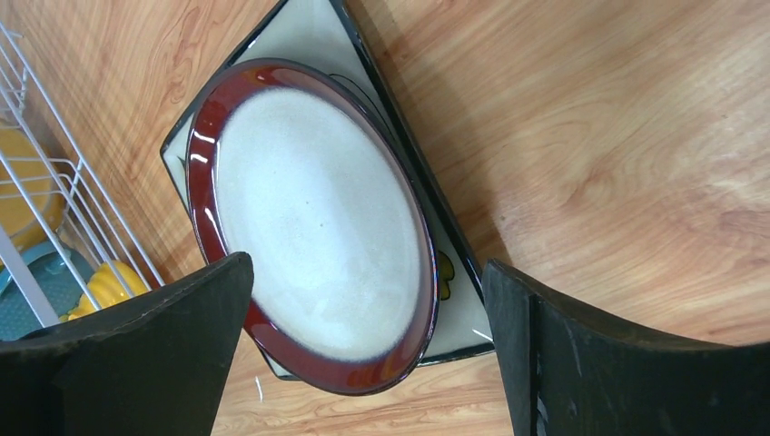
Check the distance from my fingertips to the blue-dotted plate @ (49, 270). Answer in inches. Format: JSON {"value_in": 17.3}
